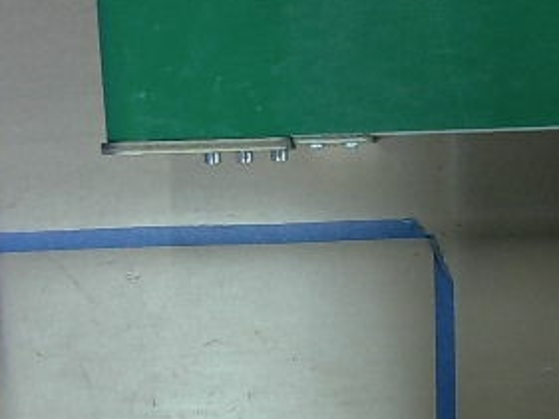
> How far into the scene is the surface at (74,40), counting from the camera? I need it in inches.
approximately 18.5 inches
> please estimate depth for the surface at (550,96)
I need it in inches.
approximately 14.9 inches
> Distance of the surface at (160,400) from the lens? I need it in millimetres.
approximately 475 millimetres
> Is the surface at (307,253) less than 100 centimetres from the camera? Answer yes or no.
yes
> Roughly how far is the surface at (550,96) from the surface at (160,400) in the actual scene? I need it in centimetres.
approximately 24.5 centimetres
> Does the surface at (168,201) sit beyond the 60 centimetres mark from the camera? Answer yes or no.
no
